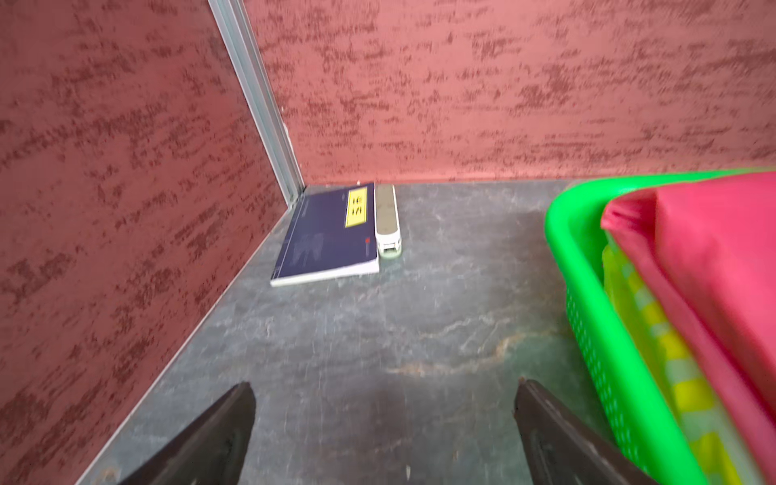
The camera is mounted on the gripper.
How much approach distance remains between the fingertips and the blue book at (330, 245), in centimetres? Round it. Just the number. 25
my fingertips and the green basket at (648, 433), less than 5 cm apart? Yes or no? No.
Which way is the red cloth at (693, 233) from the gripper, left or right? right
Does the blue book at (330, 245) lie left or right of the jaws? left
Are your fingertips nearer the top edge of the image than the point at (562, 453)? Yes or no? Yes.
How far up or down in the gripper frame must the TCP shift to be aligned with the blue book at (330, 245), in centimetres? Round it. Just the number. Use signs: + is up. -8
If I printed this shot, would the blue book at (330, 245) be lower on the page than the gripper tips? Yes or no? No.
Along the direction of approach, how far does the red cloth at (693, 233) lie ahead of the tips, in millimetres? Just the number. 72
